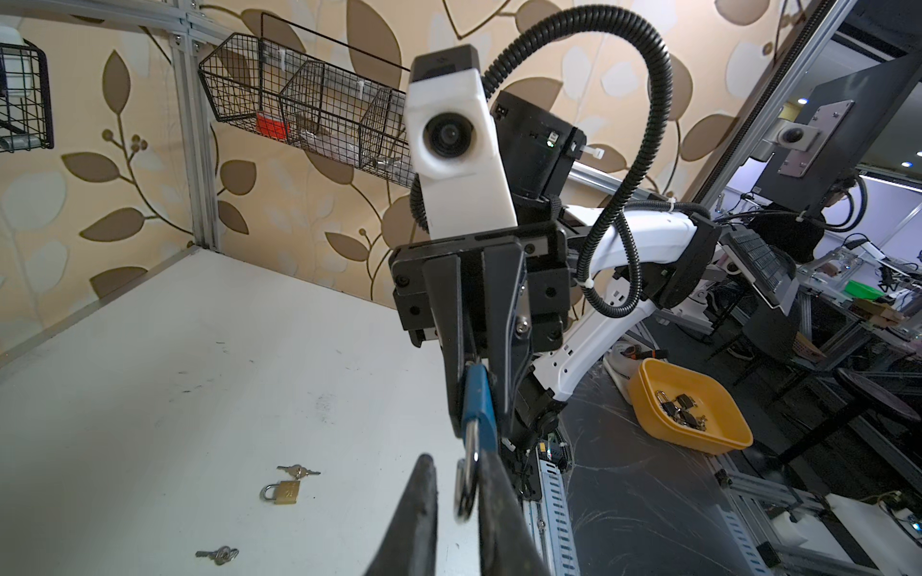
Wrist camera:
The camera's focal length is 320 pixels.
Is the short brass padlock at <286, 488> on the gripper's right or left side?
Left.
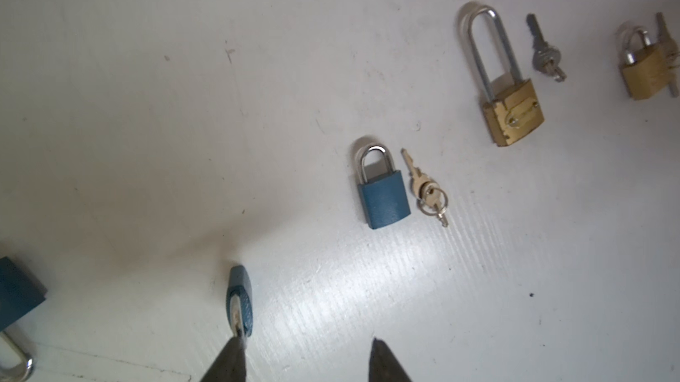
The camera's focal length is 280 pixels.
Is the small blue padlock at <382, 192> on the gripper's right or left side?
Right.
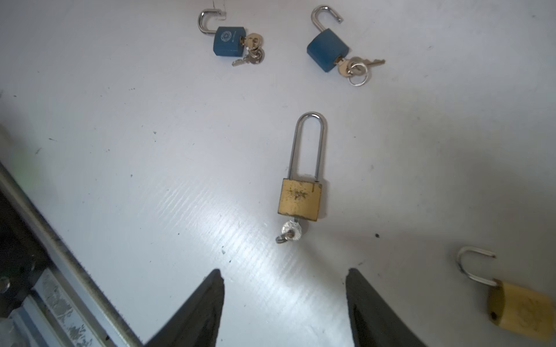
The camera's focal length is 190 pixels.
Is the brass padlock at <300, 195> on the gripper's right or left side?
Right.
